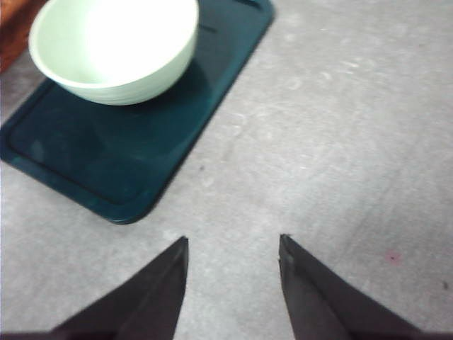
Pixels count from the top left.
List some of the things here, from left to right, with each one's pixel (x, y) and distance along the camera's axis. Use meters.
light green bowl: [106, 52]; 0.297 m
dark green tray: [116, 162]; 0.270 m

